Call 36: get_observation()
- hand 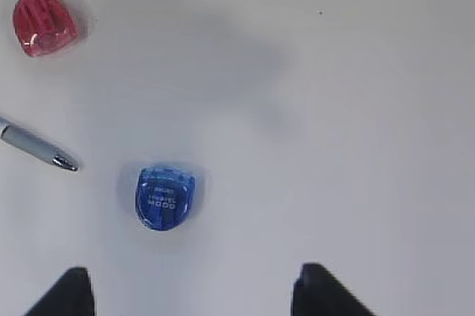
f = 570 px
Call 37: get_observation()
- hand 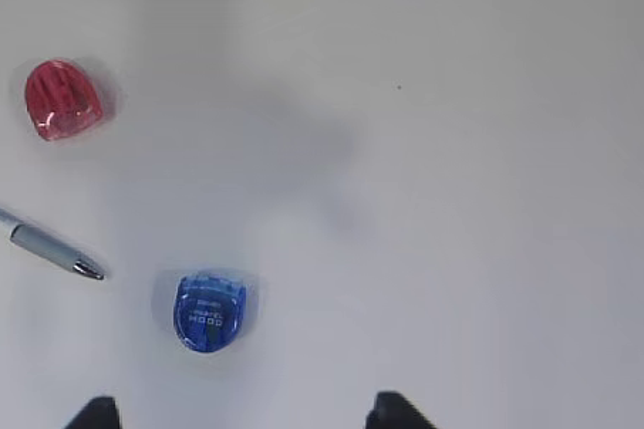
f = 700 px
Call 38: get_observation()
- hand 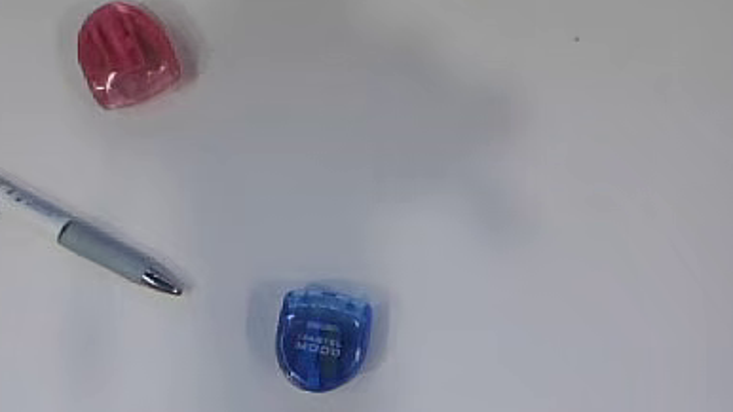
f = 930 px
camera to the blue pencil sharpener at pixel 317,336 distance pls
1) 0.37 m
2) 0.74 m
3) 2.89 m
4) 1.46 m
1) 0.37 m
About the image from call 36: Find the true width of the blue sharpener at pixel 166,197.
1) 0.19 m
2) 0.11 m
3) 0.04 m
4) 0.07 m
3) 0.04 m
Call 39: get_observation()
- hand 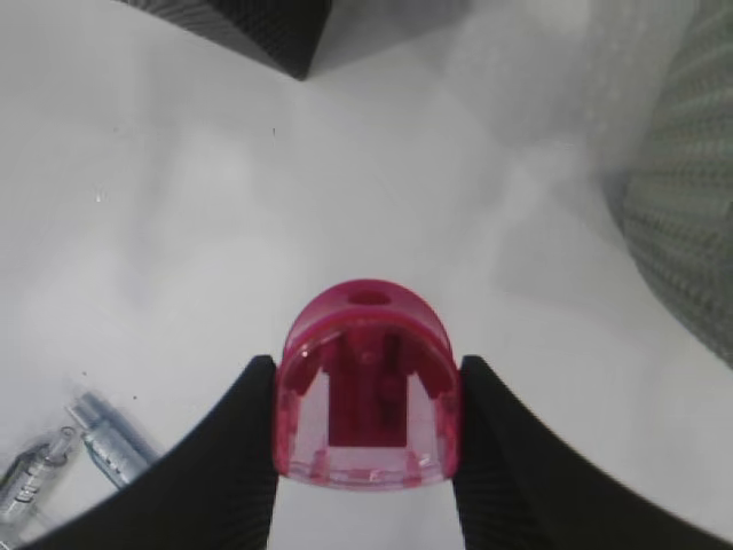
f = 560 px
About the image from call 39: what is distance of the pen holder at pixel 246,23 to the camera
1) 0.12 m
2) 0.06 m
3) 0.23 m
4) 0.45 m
1) 0.12 m
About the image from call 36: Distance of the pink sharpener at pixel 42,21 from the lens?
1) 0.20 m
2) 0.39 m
2) 0.39 m
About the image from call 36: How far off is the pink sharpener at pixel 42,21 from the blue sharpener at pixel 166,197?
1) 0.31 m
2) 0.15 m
2) 0.15 m
